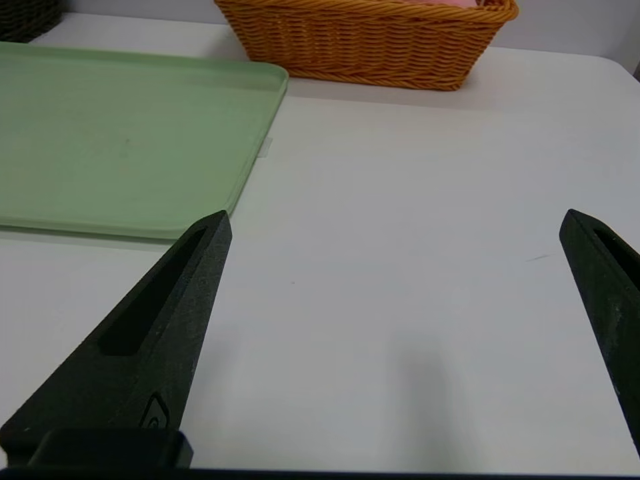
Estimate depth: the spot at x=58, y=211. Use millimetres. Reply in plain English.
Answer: Roughly 287 mm from the viewpoint.
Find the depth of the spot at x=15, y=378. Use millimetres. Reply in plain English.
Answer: Depth: 203 mm.
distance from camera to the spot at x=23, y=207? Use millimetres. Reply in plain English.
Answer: 289 mm or so.
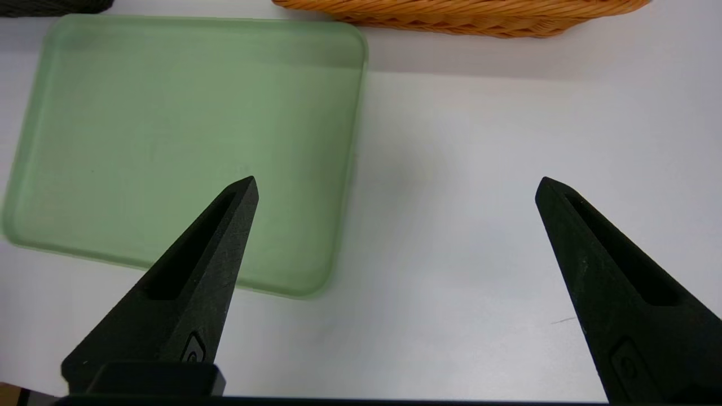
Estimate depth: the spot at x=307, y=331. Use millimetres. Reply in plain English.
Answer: Roughly 333 mm from the viewpoint.
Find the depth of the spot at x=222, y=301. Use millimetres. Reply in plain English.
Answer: Depth: 90 mm.
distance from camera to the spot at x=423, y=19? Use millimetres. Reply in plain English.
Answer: 319 mm or so.
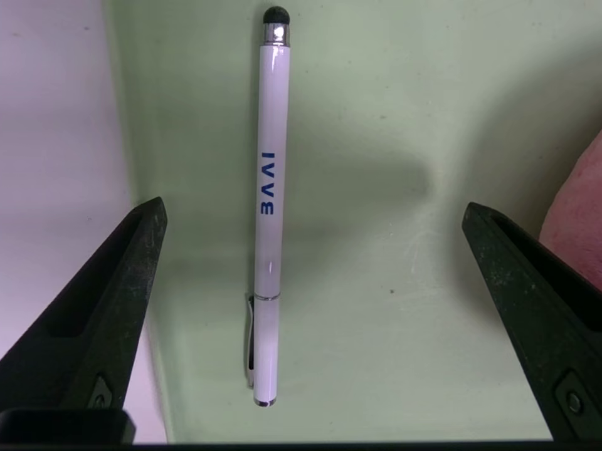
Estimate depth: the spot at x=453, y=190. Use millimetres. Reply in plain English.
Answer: Roughly 148 mm from the viewpoint.
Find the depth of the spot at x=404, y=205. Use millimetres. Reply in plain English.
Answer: Depth: 148 mm.
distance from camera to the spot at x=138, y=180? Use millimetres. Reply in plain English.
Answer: 136 mm or so.
